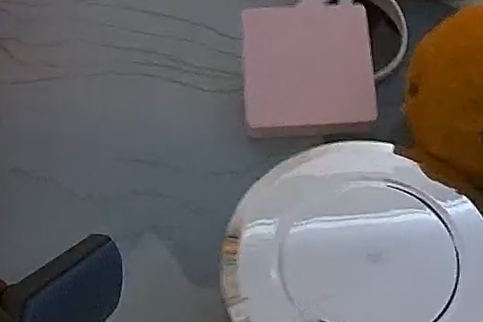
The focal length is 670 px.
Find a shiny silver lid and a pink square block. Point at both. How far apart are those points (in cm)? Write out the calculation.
Shiny silver lid: pixel (366, 281), depth ~ 16.1 cm
Pink square block: pixel (306, 56), depth ~ 21.4 cm
Gap in the image plane ~ 6.0 cm
Depth gap = 21.4 - 16.1 = 5.3 cm
Total distance = sqrt(gap in the image plane**2 + depth gap**2) = sqrt(6.0**2 + 5.3**2) = 8.0 cm
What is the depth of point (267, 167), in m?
0.21
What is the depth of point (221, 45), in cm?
23.8
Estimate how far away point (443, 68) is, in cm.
18.2
